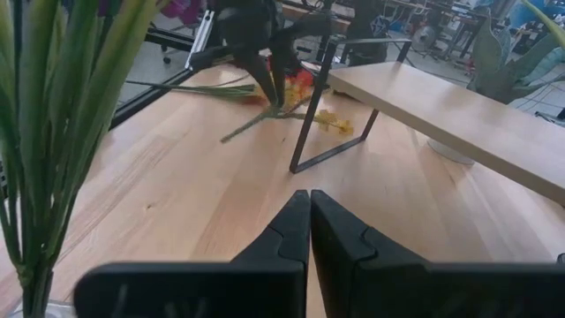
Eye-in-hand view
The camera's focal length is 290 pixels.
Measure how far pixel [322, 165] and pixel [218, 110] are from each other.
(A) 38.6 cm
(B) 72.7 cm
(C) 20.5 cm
C
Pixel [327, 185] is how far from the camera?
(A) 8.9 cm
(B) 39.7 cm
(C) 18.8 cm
B
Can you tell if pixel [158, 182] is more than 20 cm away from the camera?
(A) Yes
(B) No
A
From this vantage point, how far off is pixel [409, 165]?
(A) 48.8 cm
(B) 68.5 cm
A
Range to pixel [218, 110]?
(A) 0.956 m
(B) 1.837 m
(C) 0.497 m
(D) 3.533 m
C
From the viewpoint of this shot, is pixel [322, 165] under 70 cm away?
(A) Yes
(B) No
A
